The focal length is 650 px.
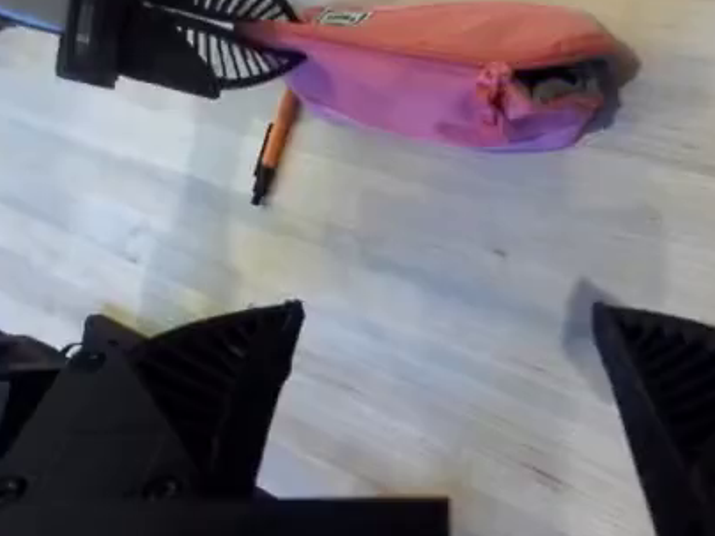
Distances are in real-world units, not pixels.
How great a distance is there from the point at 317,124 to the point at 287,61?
0.094 metres

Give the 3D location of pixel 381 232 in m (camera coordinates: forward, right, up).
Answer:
(0.456, 0.017, 0.025)

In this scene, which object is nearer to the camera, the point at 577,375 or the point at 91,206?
the point at 577,375

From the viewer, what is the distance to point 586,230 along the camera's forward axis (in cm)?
37.1

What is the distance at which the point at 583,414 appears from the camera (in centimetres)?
37.6

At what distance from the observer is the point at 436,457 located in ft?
1.433

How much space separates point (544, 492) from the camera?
39.3cm

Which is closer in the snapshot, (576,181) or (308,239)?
(576,181)

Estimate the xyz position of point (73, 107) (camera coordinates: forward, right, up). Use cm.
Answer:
(65.4, -26.7, 15.4)

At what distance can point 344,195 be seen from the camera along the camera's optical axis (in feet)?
1.552

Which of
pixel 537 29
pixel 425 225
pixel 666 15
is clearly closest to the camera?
pixel 537 29

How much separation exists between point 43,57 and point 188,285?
0.299 metres

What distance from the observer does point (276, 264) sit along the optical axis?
51.3 cm

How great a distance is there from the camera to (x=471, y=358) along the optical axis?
16.47 inches

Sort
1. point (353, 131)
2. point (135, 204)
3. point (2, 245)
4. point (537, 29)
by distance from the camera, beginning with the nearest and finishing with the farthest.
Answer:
point (537, 29) → point (353, 131) → point (135, 204) → point (2, 245)

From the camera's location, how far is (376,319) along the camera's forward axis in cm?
46.0

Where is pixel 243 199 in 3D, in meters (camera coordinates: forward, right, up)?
(0.531, -0.089, 0.055)

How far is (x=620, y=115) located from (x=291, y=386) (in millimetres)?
309

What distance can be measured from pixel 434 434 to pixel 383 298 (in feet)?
0.327

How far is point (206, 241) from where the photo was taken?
556mm

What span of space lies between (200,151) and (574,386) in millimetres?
356

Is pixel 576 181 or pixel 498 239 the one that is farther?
pixel 498 239

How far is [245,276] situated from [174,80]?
0.633ft
